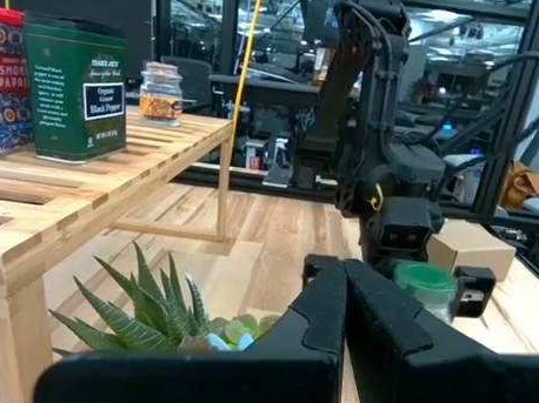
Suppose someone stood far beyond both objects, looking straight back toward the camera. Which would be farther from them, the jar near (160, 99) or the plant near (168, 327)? the plant
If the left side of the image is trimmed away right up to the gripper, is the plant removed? yes
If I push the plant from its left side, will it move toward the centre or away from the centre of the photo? toward the centre
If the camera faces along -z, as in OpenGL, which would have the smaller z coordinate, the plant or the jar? the jar
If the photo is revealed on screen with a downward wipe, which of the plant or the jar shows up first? the jar
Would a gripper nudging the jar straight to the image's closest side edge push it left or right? left
